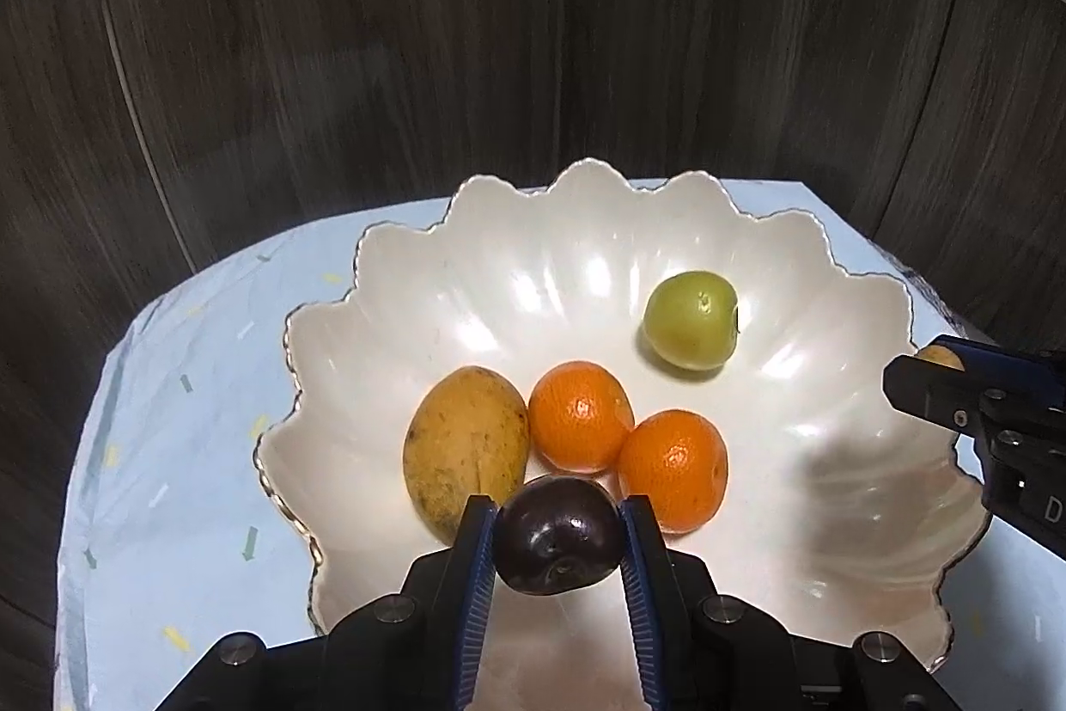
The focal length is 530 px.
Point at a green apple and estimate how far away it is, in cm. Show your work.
Pixel: (691, 317)
Edge pixels: (682, 372), (698, 270)
Size in pixels = √((698 − 682)² + (372 − 270)²) = 103 px
Real size ≈ 4.9 cm
Depth = focal length × real size / size in pixels = 530 × 4.9 / 103 = 25.2 cm
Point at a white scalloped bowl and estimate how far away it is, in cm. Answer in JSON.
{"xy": [822, 532], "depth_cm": 20.2}
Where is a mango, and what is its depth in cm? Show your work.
Pixel: (465, 450)
Edge pixels: (407, 491), (524, 401)
Size in pixels = √((524 − 407)² + (491 − 401)²) = 148 px
Real size ≈ 5.8 cm
Depth = focal length × real size / size in pixels = 530 × 5.8 / 148 = 20.8 cm
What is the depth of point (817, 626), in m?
0.168
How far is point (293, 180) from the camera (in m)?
0.383
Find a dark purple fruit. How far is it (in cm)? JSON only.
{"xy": [557, 545], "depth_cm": 10.3}
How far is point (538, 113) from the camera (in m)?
0.562
